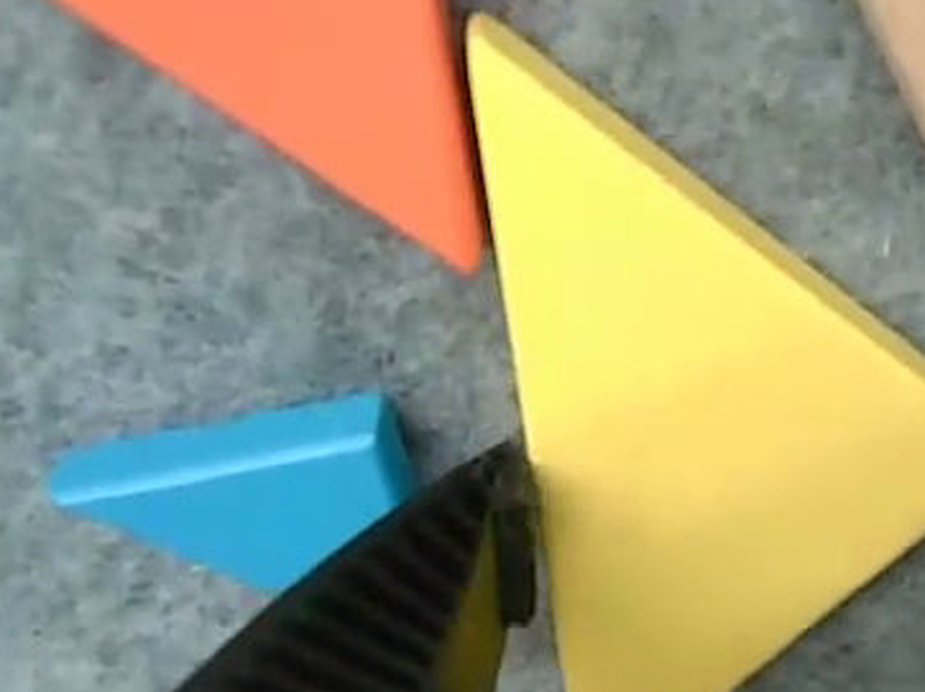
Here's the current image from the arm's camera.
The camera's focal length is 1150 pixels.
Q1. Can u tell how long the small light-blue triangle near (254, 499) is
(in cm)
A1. 2.9 cm.

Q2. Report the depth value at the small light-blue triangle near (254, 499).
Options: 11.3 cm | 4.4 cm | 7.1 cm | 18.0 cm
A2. 11.3 cm

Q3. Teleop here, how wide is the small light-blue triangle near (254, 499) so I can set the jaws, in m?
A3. 0.017 m.

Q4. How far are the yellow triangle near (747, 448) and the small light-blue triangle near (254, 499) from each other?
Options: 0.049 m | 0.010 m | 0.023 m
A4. 0.049 m

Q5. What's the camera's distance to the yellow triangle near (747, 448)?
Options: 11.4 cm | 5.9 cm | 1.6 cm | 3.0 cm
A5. 11.4 cm

